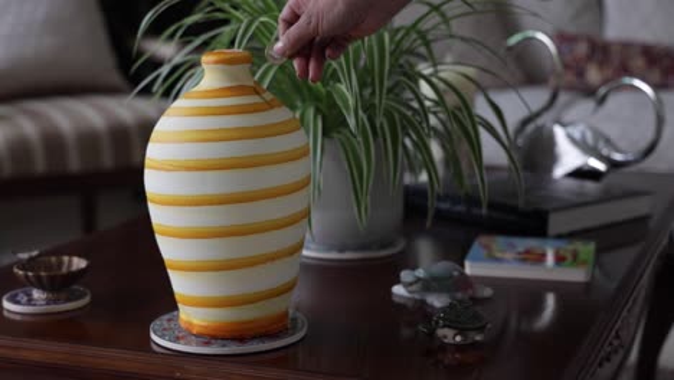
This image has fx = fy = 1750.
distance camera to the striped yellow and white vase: 1.23 meters
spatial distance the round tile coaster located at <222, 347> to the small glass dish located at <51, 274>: 0.18 meters
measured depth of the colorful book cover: 1.52 meters
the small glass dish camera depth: 1.36 meters
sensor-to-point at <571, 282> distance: 1.46 meters
